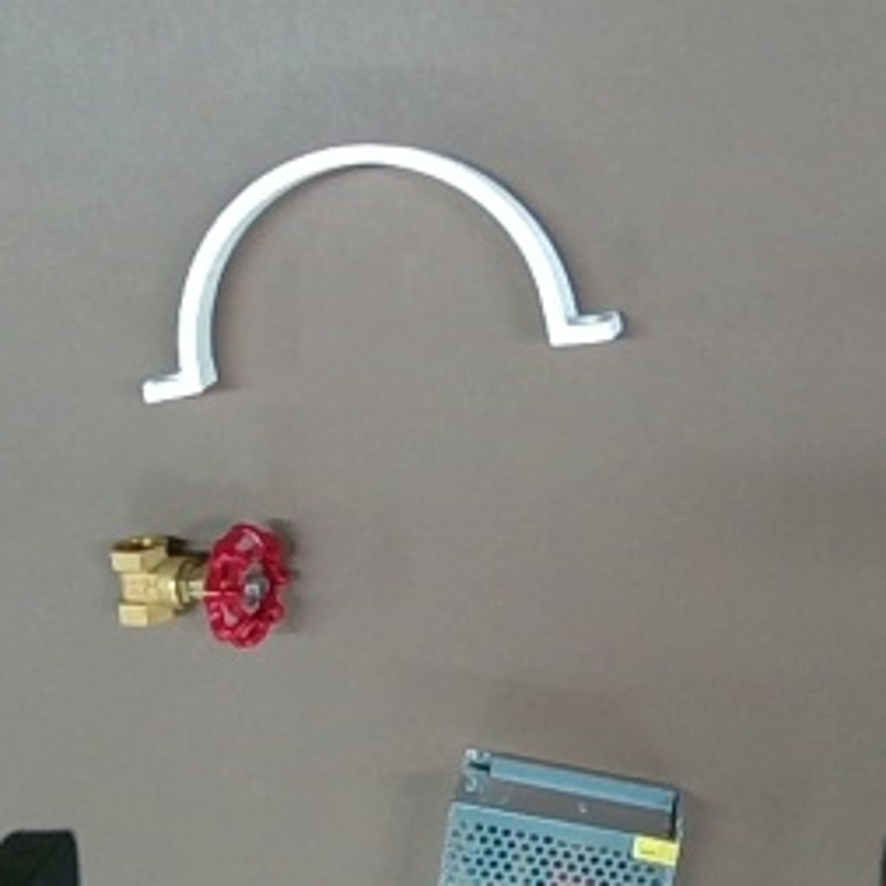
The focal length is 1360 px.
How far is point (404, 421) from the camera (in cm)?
58.3
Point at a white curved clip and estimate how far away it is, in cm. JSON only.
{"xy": [565, 330], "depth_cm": 54.6}
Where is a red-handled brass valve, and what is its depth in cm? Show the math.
Pixel: (239, 579)
Edge pixels: (120, 601), (290, 579)
Apparent span = sqrt((290 - 120)^2 + (601 - 579)^2) = 171 px
True span ≈ 7.4 cm
Depth = focal length * true span / apparent span = 1360 * 7.4 / 171 = 58.9 cm
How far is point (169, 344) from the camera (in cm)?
58.4
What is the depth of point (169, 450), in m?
0.59
